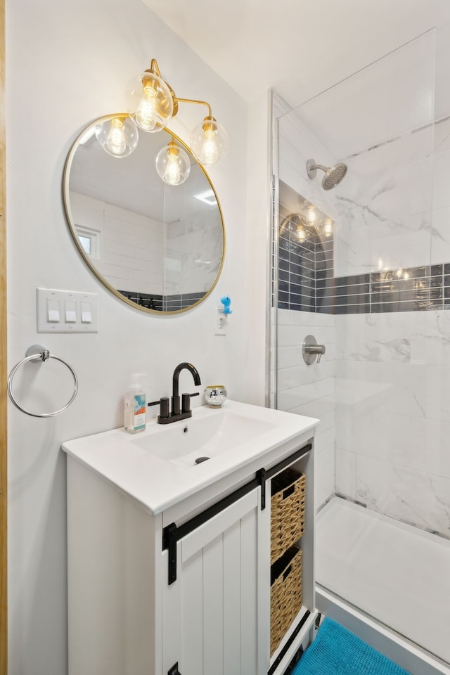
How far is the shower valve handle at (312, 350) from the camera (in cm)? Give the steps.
Edge pixels: (310, 334), (310, 365)
True size: about 17.9 cm
Size in pixels = 365 - 334 = 31 px
Focal length: about 290 px
Distance from the camera = focal length * true size / size in pixels = 290 * 17.9 / 31 = 167.5 cm
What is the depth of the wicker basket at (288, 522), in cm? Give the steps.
Edge pixels: (285, 470), (283, 554)
True size: about 31.5 cm
Size in pixels = sqrt((285 - 283)^2 + (554 - 470)^2) = 84 px
Distance from the camera = focal length * true size / size in pixels = 290 * 31.5 / 84 = 108.8 cm
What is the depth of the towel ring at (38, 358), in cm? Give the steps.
Edge pixels: (37, 346), (37, 418)
True size: about 20.0 cm
Size in pixels = 418 - 346 = 72 px
Distance from the camera = focal length * true size / size in pixels = 290 * 20.0 / 72 = 80.6 cm
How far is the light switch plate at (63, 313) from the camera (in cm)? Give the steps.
Edge pixels: (36, 311), (97, 311)
True size: about 18.6 cm
Size in pixels = 97 - 36 = 61 px
Distance from the camera = focal length * true size / size in pixels = 290 * 18.6 / 61 = 88.4 cm
